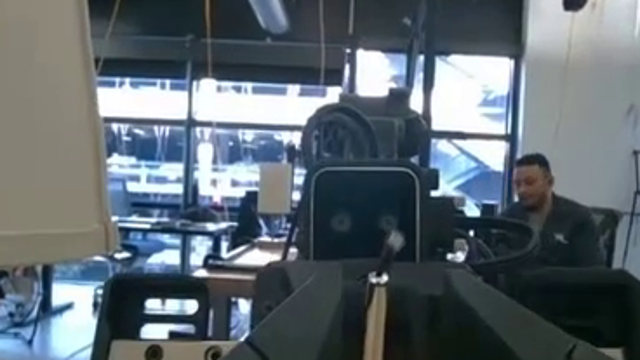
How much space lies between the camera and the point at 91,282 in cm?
474.9

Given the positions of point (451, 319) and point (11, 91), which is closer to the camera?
point (451, 319)

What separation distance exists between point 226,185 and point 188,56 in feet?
3.647

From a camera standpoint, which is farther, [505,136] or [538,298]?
[505,136]

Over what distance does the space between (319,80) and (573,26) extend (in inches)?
81.24

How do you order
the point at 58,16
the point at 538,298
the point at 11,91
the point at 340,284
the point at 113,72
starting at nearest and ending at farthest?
the point at 340,284
the point at 538,298
the point at 11,91
the point at 58,16
the point at 113,72

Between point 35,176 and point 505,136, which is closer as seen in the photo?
point 35,176

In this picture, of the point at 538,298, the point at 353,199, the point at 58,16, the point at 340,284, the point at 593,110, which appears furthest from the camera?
the point at 593,110

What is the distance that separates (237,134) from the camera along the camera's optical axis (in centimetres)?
463.1

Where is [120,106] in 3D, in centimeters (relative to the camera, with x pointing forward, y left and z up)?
(474.5, 164.0, 60.0)

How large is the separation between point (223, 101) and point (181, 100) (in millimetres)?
348

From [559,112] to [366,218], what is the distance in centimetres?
460.9

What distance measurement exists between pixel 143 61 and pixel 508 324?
16.405 ft

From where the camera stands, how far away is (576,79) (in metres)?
4.388

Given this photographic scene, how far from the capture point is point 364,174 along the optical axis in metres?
0.224

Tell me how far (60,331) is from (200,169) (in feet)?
5.168

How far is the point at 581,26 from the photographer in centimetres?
439.3

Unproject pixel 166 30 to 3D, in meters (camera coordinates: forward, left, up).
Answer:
(4.743, 1.264, 1.230)

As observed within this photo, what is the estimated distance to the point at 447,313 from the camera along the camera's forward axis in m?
0.100

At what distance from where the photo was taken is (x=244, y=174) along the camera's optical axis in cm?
460.9

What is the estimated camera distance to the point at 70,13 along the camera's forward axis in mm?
312

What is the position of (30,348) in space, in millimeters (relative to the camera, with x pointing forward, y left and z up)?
(3642, 1858, -1087)

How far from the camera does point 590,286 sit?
0.621ft
